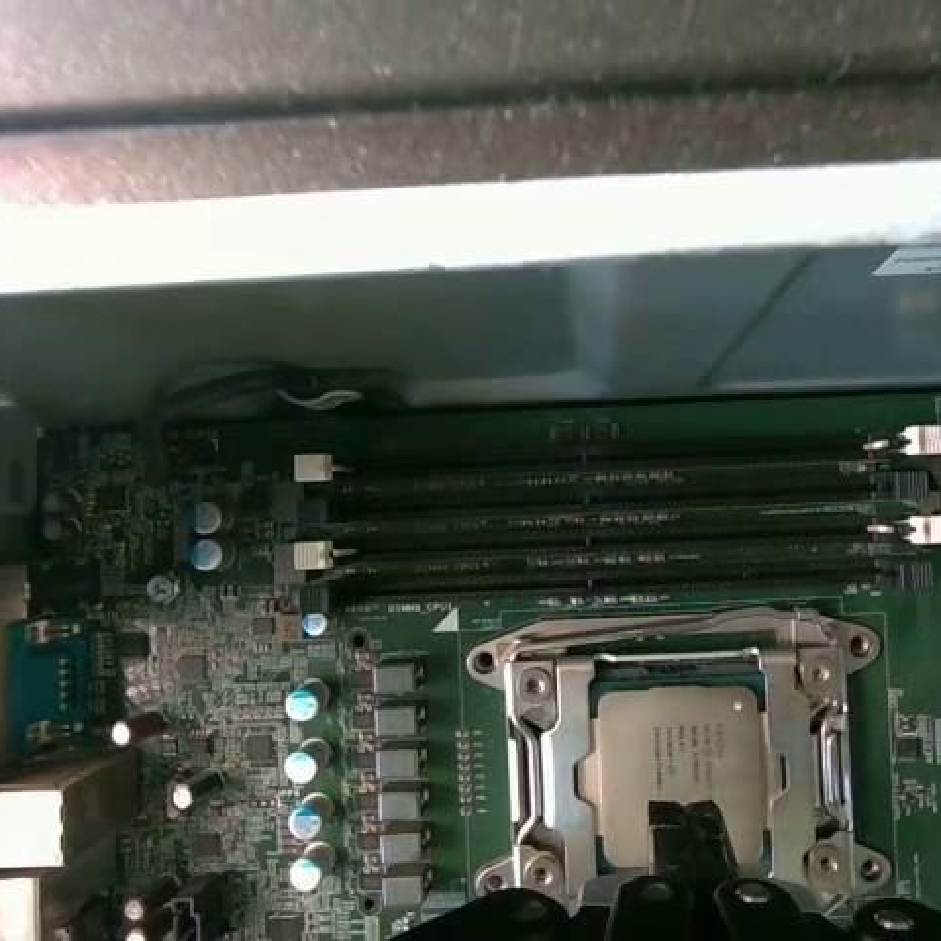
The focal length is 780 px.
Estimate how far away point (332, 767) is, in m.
0.20
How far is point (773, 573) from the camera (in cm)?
19.3
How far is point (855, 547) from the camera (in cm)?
19.3
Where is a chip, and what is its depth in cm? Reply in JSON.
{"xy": [671, 743], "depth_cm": 18.7}
